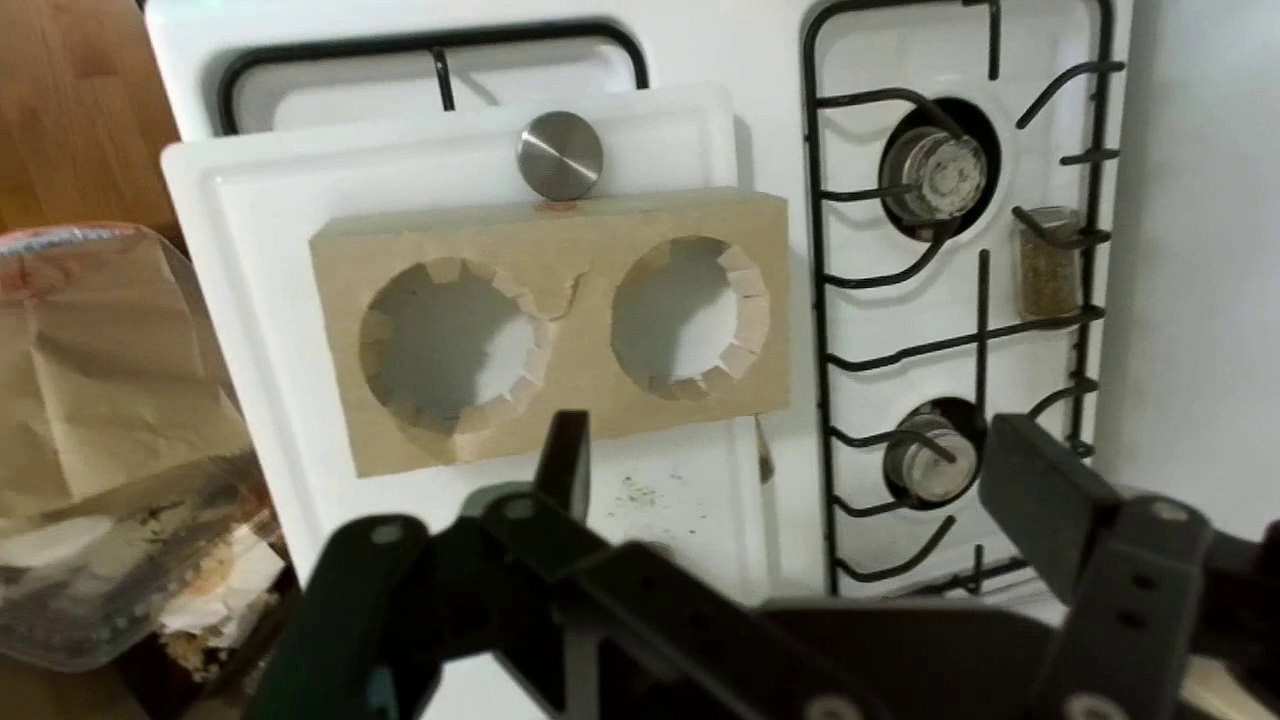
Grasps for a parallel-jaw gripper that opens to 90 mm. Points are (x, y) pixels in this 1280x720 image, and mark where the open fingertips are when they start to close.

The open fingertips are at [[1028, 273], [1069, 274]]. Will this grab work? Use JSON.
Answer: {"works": false, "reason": "too_narrow"}

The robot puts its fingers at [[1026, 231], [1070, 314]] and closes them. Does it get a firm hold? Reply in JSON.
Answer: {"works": false, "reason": "too_narrow"}

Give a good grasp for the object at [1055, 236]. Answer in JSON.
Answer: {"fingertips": [[1008, 281], [1085, 260]]}

